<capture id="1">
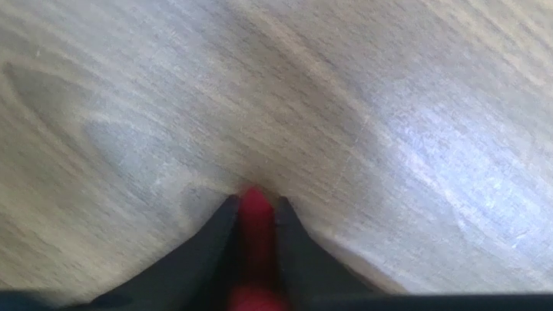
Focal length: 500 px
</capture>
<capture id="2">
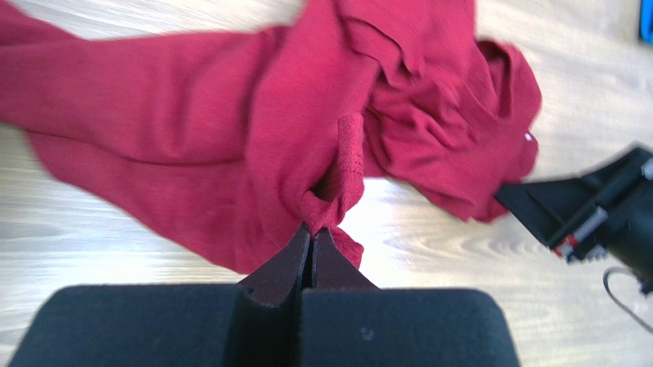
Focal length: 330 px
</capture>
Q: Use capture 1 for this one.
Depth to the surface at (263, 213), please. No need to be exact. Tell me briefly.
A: Somewhere near 15 centimeters.
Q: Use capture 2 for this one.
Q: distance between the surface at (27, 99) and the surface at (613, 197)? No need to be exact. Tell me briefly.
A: Somewhere around 40 centimeters.
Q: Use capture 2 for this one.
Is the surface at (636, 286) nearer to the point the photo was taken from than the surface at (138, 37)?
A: No
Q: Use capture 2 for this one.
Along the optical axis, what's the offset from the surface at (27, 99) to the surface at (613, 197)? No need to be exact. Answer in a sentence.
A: The surface at (613, 197) sits 4 centimeters further back.
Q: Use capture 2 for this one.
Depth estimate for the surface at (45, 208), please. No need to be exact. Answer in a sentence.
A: The camera is 22 centimeters from the surface at (45, 208).
